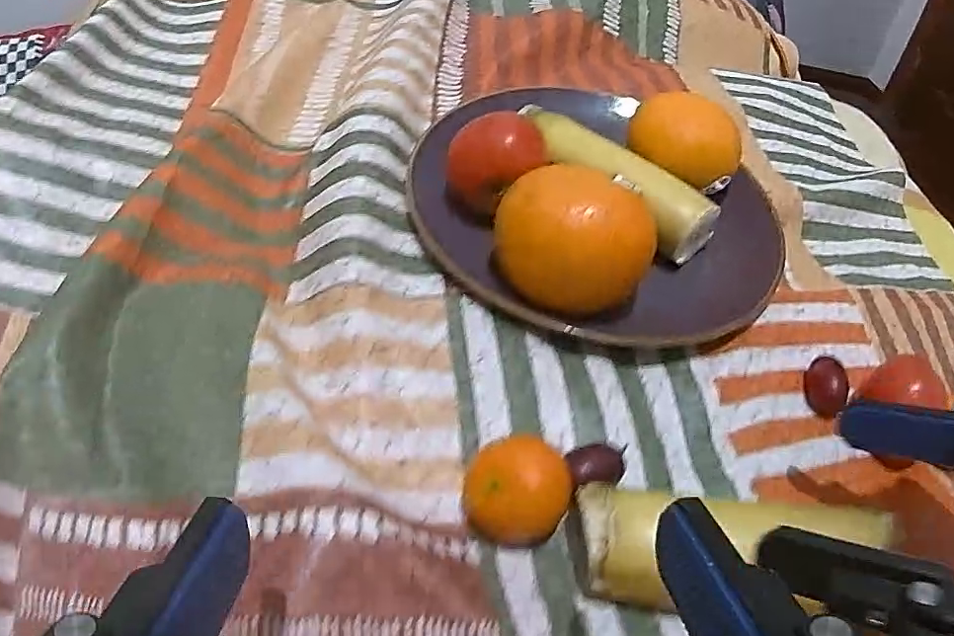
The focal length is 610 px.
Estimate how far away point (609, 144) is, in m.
0.285
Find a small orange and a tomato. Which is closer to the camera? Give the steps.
Small orange: pixel (516, 480), depth ≈ 18.0 cm
Tomato: pixel (494, 150), depth ≈ 25.7 cm
Depths: 18.0 < 25.7
Closer to the camera: small orange
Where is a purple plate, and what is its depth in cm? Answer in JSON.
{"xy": [719, 292], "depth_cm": 26.3}
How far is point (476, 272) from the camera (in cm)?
25.1
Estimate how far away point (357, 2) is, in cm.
42.9
